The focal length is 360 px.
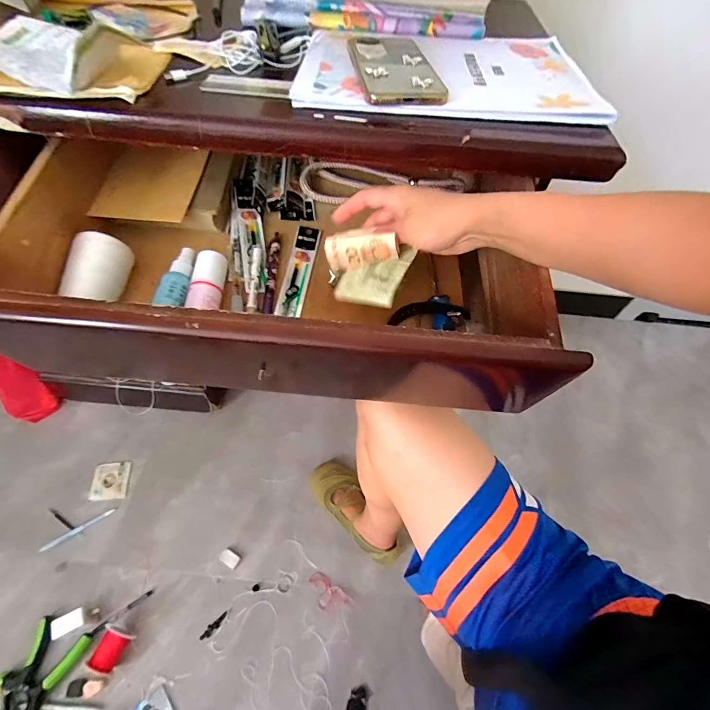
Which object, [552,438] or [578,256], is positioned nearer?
[578,256]

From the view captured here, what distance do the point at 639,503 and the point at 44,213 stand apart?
117.4 cm

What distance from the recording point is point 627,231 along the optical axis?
273 millimetres

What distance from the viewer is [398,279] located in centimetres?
34.8

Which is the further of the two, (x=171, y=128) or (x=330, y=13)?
(x=330, y=13)

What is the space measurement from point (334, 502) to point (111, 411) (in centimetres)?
57.7

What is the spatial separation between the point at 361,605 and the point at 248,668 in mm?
222

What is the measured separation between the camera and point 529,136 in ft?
1.07

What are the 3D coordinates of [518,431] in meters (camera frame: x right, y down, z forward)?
(0.411, 0.192, 0.916)

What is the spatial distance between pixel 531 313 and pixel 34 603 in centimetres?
96.1

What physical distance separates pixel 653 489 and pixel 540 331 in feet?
2.67

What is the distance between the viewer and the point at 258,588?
704 mm

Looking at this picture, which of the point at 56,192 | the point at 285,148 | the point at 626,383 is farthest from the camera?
the point at 626,383

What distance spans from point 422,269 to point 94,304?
13.05 inches

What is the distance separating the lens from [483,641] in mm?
405

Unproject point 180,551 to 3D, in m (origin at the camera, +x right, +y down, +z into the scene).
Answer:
(-0.352, 0.397, 0.734)

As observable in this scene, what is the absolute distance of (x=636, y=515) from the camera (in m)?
0.82

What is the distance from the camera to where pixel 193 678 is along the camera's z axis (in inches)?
24.79

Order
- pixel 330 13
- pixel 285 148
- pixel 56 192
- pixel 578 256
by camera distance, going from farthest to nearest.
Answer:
pixel 330 13 > pixel 56 192 > pixel 285 148 > pixel 578 256

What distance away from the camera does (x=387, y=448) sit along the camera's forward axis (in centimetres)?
45.7

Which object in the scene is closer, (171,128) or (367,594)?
(171,128)

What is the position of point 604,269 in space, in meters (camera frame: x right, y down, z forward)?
(0.201, -0.069, 0.293)

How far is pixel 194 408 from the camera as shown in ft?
2.83
